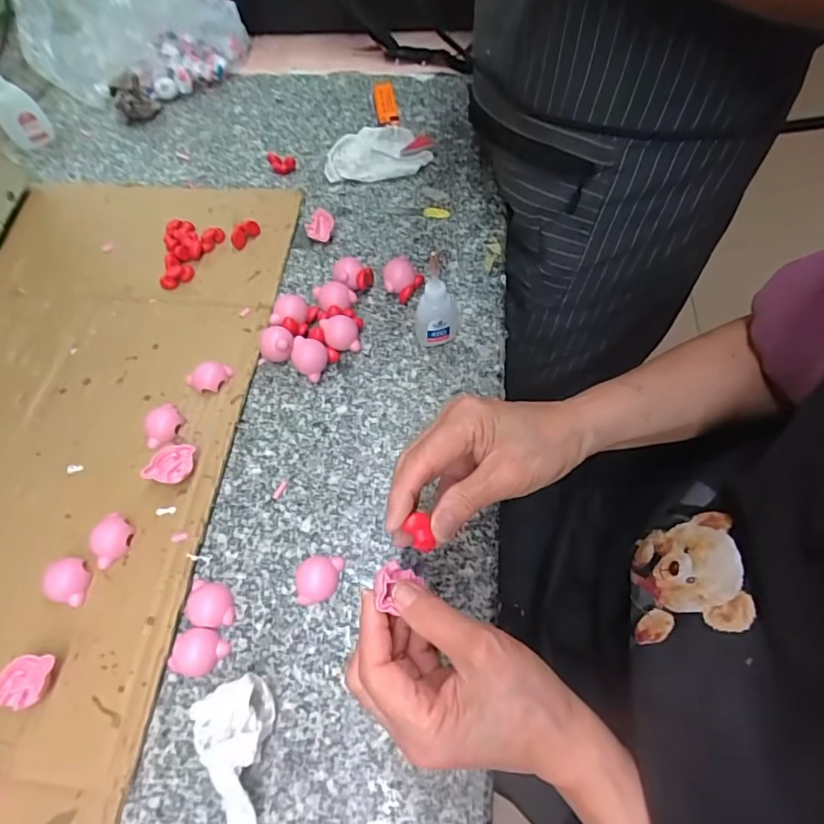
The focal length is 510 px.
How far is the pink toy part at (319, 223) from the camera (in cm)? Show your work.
Edge pixels: (320, 207), (320, 243)
True size ≈ 3.5 cm
Size in the image = 243 − 207 = 36 px
Depth = focal length × true size / size in the image = 510 × 3.5 / 36 = 49.6 cm
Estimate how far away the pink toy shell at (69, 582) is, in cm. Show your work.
Edge pixels: (71, 557), (71, 607)
True size ≈ 3.3 cm
Size in the image = 607 − 557 = 50 px
Depth = focal length × true size / size in the image = 510 × 3.3 / 50 = 33.7 cm
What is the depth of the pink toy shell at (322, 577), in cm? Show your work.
Edge pixels: (314, 555), (314, 604)
True size ≈ 3.3 cm
Size in the image = 604 − 555 = 49 px
Depth = focal length × true size / size in the image = 510 × 3.3 / 49 = 34.3 cm
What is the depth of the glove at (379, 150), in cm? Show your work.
Edge pixels: (325, 162), (433, 154)
True size ≈ 11.5 cm
Size in the image = √((433 − 325)² + (162 − 154)²) = 108 px
Depth = focal length × true size / size in the image = 510 × 11.5 / 108 = 54.3 cm
